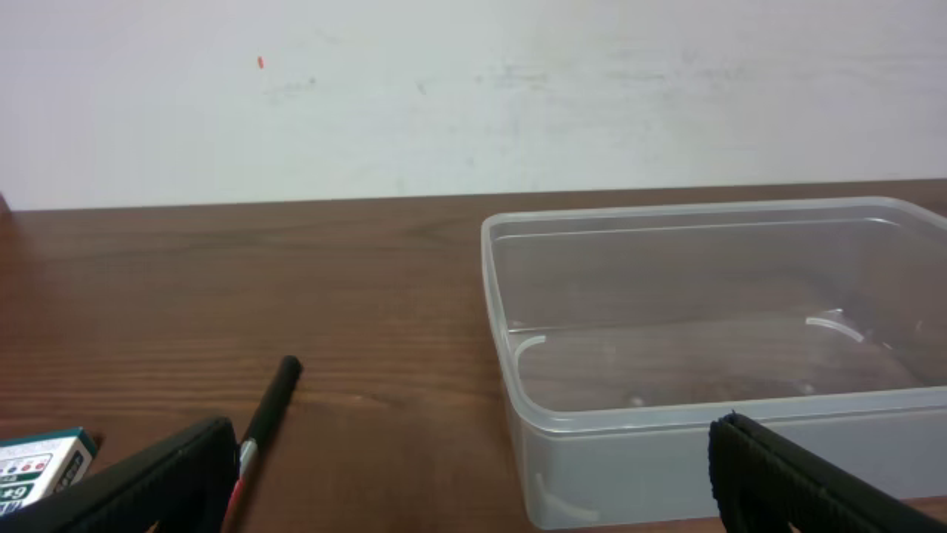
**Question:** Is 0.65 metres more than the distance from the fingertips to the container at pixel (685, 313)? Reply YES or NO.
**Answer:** YES

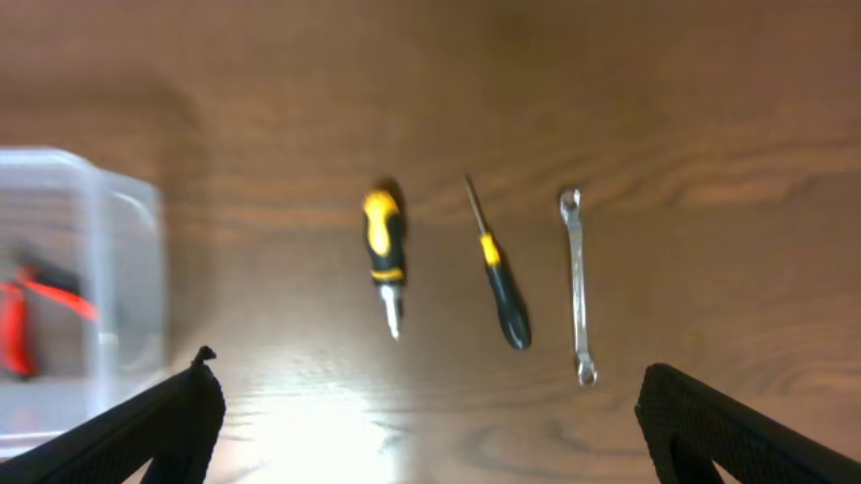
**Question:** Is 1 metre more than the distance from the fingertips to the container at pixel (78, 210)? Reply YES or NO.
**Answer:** YES

